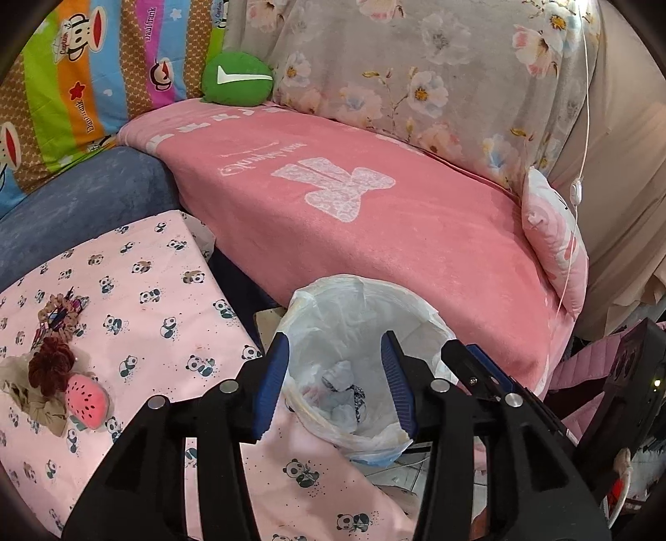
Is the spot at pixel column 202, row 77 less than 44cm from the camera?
No
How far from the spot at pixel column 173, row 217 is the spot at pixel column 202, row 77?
~93.4cm
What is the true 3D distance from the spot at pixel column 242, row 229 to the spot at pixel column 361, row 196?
~26.4cm
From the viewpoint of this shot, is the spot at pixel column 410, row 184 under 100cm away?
Yes
